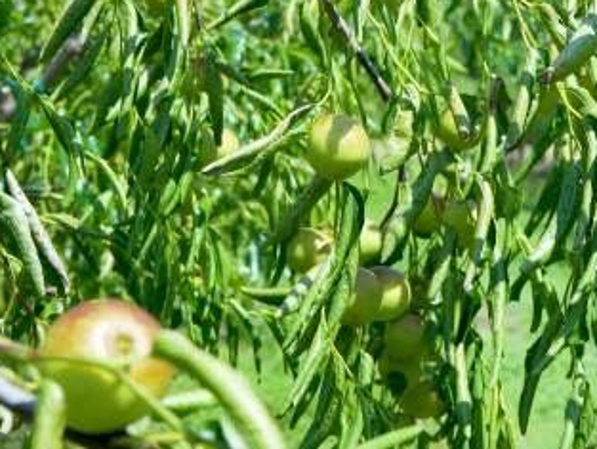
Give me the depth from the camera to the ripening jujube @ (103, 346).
79.4cm.
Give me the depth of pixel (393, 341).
127.1cm.
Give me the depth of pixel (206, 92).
134.7cm.
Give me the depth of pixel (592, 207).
115.7cm.
